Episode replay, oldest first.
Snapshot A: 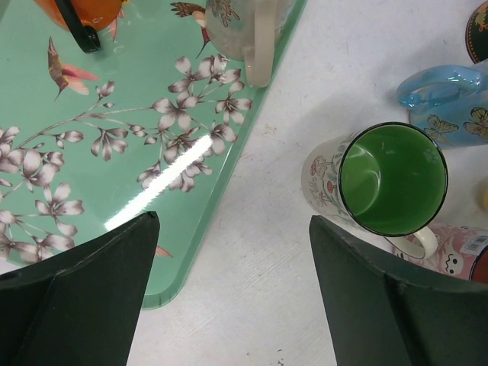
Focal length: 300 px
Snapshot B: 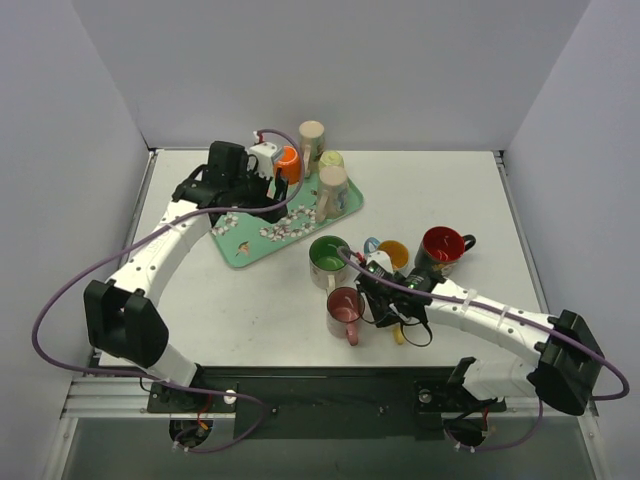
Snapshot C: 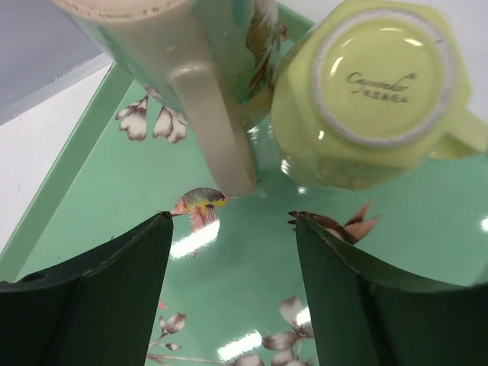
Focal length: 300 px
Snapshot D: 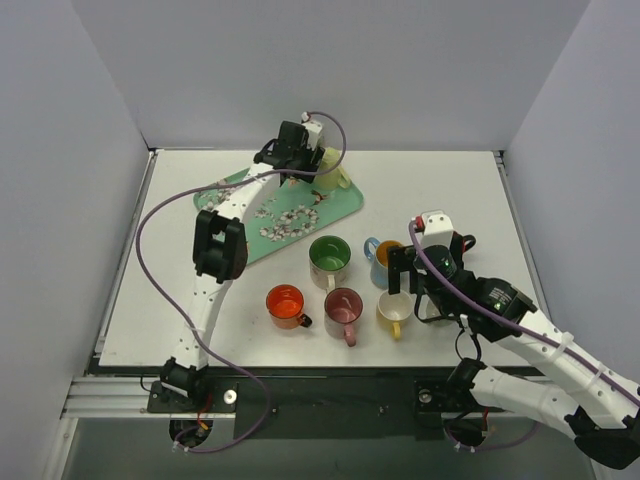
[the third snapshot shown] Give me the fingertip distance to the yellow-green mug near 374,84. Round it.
9 centimetres
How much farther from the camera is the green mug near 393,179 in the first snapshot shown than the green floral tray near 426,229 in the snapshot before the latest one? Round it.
13 centimetres
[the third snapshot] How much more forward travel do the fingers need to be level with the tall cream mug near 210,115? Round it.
2 centimetres
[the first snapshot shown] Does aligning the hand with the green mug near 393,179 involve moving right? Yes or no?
yes
